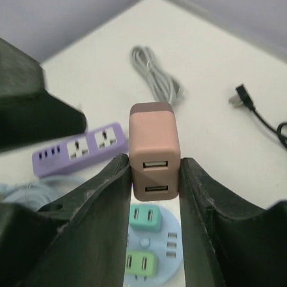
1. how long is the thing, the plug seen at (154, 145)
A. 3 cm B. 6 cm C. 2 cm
B.
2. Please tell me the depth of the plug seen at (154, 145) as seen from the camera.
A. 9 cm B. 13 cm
B.
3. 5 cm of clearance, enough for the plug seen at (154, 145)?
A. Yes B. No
A.
